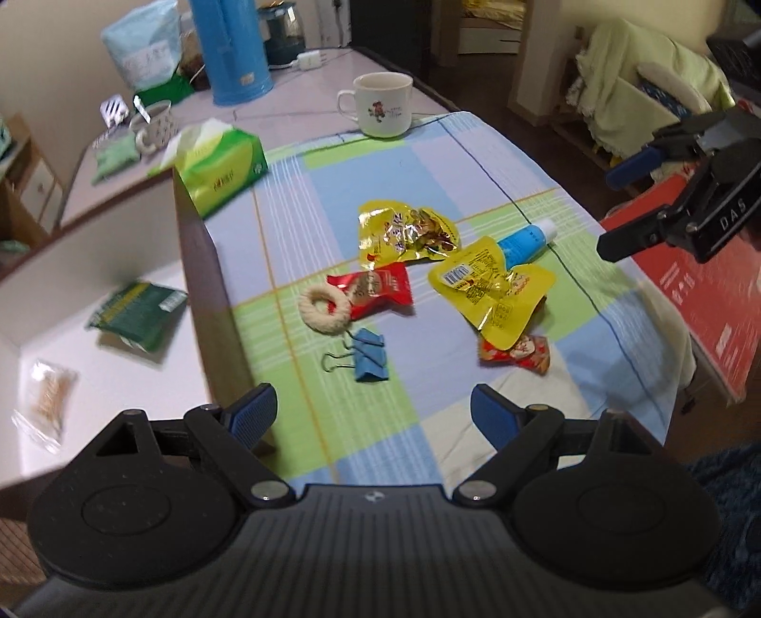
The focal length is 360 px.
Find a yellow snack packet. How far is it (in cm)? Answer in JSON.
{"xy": [495, 299], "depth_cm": 30.5}
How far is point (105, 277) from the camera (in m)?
0.322
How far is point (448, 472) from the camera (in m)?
0.247
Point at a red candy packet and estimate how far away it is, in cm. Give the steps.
Position in the image: (368, 288)
Edge pixels: (366, 270), (373, 309)
Size in pixels = sqrt((373 - 366)**2 + (309 - 270)**2) = 40 px
Real size ~ 3.8 cm
Distance from the camera = focal length * real size / size in pixels = 360 * 3.8 / 40 = 34.2 cm
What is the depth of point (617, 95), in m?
1.339
